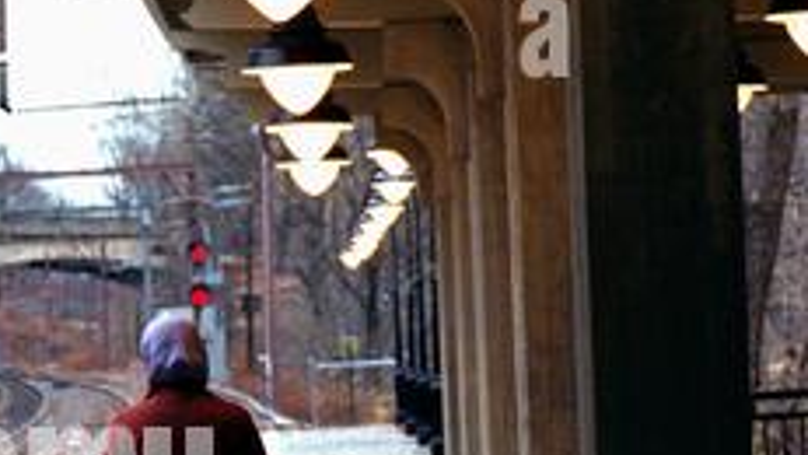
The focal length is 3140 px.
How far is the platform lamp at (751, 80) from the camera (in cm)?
1781.2
